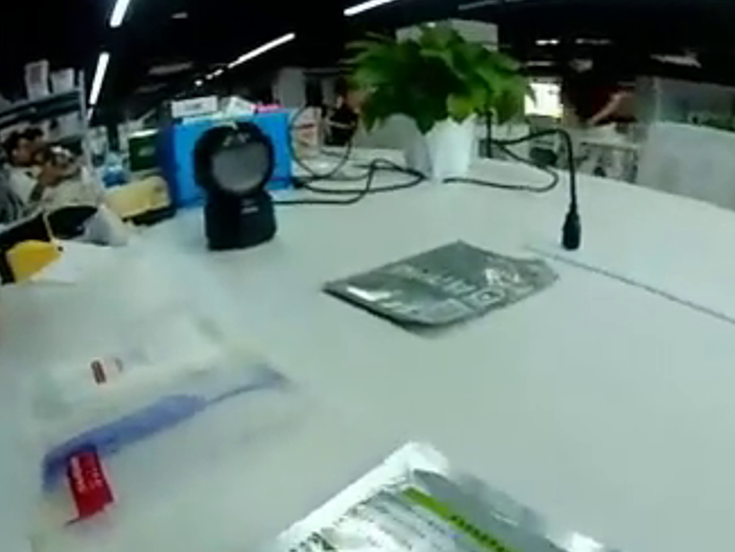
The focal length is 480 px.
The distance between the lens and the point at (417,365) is 24.9 centimetres.
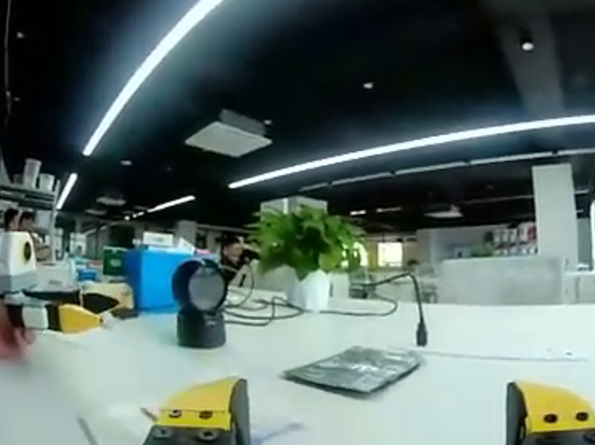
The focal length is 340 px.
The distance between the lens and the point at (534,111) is 292.9 centimetres.
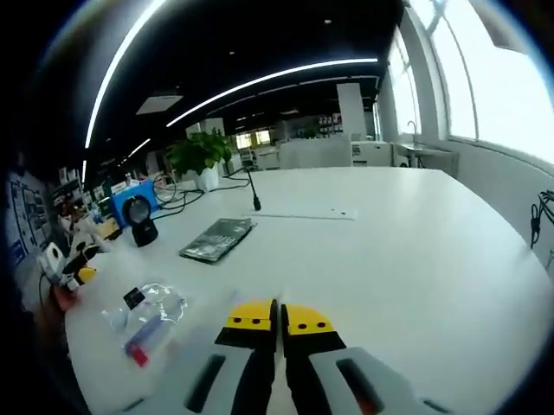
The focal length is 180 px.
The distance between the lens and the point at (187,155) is 75.7 centimetres.
